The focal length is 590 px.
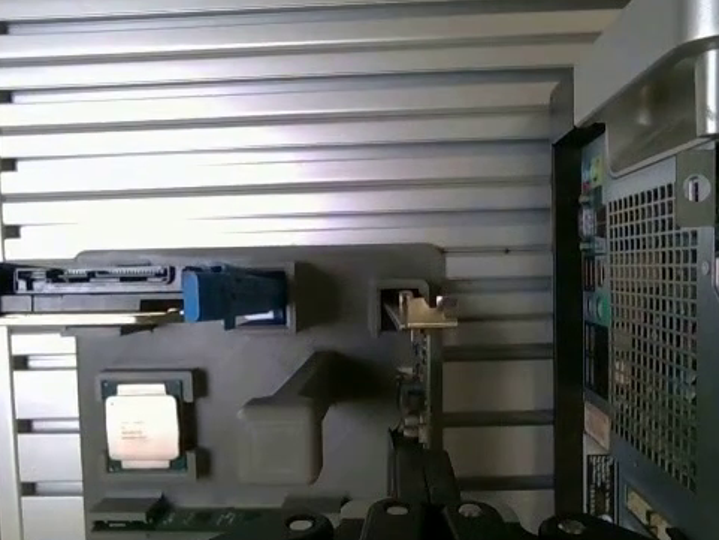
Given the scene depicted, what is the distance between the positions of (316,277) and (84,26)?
0.20 meters

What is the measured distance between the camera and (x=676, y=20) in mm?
177

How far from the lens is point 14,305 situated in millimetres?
196

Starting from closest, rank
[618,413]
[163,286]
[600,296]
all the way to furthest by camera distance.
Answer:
1. [163,286]
2. [618,413]
3. [600,296]

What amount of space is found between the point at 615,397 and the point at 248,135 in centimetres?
24.5

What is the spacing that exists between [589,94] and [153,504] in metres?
0.32

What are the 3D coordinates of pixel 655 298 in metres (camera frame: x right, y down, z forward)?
(0.117, 0.011, 0.227)

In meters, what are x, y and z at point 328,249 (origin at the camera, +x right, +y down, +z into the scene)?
(-0.018, -0.012, 0.344)

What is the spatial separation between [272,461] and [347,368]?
0.14 meters

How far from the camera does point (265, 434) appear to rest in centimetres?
20.1

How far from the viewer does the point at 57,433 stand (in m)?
0.36

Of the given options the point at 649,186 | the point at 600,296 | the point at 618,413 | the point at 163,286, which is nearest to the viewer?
the point at 163,286

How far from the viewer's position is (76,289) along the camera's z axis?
197mm

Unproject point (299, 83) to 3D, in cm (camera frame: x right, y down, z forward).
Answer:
(-3.4, -10.8, 34.8)

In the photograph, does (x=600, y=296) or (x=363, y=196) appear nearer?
(x=600, y=296)

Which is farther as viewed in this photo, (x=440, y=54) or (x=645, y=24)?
(x=440, y=54)

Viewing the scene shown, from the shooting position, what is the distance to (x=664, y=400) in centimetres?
22.1

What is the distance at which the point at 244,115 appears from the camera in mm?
352

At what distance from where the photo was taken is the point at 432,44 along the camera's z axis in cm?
33.9

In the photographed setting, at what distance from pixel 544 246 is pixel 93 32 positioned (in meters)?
0.29

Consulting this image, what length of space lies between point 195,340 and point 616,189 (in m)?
0.24

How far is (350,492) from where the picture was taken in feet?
1.13

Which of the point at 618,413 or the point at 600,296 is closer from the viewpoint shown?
the point at 618,413
